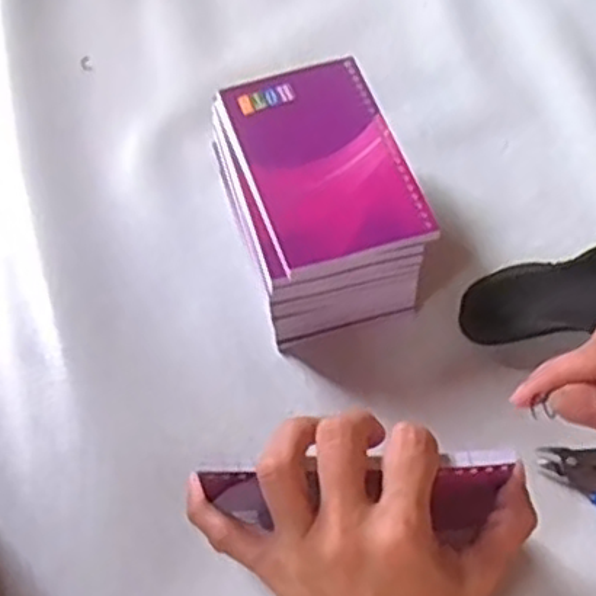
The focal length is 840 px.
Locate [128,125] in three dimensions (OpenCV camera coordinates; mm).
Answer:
(-107, -109, 556)

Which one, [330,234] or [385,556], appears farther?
[330,234]

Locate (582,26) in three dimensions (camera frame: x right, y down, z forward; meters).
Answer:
(0.196, -0.186, 0.586)

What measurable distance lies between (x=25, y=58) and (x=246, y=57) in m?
0.145

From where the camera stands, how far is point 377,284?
1.435 feet

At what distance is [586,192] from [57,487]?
1.139 feet

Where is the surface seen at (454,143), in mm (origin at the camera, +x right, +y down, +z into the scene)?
(99, -97, 534)

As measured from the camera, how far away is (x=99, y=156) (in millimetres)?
542

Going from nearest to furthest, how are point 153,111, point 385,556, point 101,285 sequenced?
point 385,556 < point 101,285 < point 153,111

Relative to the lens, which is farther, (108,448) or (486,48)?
(486,48)

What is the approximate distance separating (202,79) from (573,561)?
14.94 inches

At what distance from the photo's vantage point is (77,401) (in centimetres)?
44.7

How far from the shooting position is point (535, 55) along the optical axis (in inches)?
22.44

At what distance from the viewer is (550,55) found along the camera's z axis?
568 mm

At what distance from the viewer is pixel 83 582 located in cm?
39.7

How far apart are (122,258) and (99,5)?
0.213 m

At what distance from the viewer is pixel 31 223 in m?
0.513

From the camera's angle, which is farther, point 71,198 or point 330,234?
point 71,198

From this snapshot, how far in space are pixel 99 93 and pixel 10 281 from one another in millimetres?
151

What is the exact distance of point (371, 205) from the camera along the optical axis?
430 mm

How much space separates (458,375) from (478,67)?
230 mm

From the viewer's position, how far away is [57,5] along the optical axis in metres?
0.611

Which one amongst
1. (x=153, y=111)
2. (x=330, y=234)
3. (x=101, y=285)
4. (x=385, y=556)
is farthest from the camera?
(x=153, y=111)
